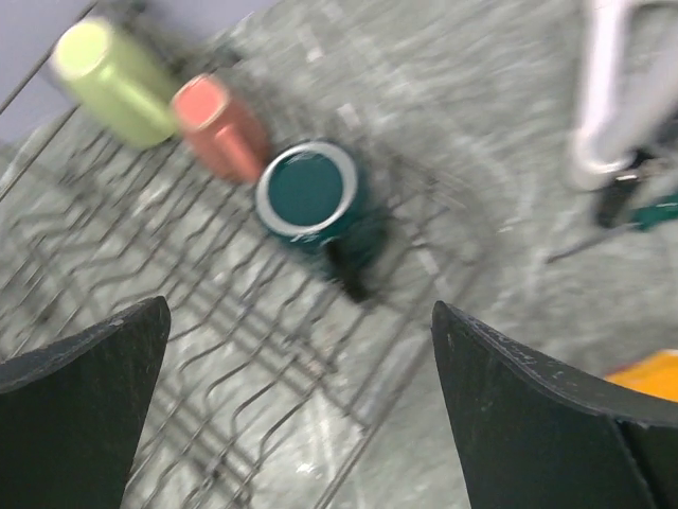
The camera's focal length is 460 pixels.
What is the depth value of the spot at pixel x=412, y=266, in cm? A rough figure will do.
~40 cm
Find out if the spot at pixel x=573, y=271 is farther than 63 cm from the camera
no
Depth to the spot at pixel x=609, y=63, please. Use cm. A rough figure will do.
~39 cm
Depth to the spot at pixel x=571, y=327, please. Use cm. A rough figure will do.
~36 cm
